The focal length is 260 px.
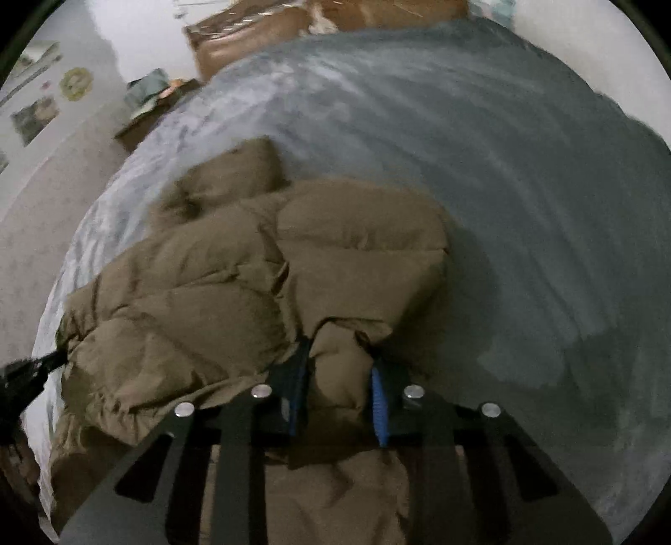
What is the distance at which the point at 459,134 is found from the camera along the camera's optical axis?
0.288m

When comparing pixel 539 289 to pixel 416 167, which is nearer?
pixel 539 289

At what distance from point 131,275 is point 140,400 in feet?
0.336

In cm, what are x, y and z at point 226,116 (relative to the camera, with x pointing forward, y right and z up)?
(57.0, -30.1, 44.4)

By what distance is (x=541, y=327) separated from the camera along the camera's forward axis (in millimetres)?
150

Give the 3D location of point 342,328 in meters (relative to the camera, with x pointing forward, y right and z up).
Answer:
(0.114, 0.003, -0.022)

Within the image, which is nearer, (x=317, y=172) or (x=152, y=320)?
(x=152, y=320)

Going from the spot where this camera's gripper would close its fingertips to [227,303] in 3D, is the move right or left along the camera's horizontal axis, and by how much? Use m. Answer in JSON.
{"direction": "left", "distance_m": 0.067}

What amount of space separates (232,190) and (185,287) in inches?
5.19

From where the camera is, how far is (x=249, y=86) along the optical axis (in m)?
0.721

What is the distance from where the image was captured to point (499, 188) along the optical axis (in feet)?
0.741

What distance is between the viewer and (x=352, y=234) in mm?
157

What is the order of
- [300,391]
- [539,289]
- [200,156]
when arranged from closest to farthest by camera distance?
1. [300,391]
2. [539,289]
3. [200,156]

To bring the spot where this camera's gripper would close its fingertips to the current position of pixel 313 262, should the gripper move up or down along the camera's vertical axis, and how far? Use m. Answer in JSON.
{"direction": "up", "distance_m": 0.045}

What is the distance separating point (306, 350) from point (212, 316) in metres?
0.077

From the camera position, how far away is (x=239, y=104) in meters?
0.612

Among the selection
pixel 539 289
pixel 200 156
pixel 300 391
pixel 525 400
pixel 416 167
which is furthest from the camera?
pixel 200 156

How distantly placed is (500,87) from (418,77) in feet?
0.622

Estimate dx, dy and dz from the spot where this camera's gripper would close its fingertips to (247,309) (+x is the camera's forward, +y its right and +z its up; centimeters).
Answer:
(1.9, -5.4, 1.8)

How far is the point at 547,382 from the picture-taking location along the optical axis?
0.423 ft

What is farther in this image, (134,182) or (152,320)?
(134,182)

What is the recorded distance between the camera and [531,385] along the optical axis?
13.2cm

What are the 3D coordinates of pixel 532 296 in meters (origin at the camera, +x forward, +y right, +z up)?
(0.164, 0.157, -0.015)

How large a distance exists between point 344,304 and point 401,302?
0.028 metres

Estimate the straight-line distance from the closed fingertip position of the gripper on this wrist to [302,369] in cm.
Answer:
4.1

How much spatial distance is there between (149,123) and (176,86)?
31.8 centimetres

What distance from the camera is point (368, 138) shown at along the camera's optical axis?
1.062 ft
